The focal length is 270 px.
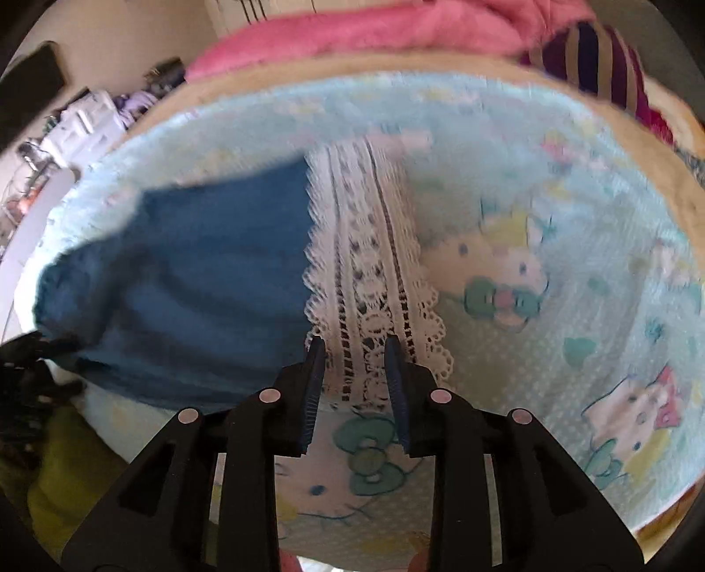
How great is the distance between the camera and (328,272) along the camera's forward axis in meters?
0.155

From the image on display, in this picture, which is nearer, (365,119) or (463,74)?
(365,119)

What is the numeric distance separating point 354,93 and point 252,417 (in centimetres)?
42.6

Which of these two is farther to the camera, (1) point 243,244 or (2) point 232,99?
(2) point 232,99

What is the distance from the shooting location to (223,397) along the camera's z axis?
0.130 metres

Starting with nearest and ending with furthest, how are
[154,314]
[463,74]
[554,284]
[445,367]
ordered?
[445,367] < [554,284] < [154,314] < [463,74]

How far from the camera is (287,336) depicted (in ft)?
0.471

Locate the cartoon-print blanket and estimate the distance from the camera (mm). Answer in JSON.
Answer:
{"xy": [551, 211], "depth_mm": 170}

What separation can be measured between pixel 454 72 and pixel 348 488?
24.36 inches

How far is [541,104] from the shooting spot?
0.281m

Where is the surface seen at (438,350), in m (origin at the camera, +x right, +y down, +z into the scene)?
(0.041, 0.034, 0.122)

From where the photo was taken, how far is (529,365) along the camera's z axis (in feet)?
0.383

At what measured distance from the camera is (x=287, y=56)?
0.647 metres

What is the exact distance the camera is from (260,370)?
135 millimetres

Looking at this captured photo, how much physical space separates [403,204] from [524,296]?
0.099 metres

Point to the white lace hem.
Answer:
(366, 264)

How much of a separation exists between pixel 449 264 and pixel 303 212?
4.31 inches

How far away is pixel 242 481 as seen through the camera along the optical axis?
0.045 metres

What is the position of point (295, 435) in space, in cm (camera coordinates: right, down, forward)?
(-1.6, 4.3, 6.5)
